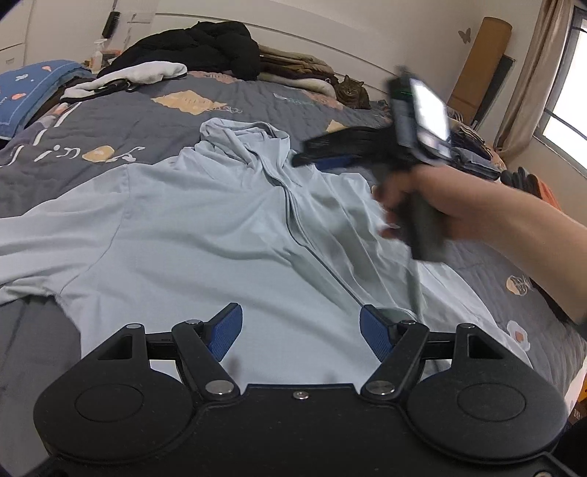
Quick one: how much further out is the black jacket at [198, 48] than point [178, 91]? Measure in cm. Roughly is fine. 28 cm
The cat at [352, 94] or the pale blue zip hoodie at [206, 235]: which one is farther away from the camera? the cat
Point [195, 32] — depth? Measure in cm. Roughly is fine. 101 cm
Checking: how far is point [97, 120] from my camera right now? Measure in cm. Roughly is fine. 43 cm
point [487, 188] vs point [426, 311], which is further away point [426, 311]
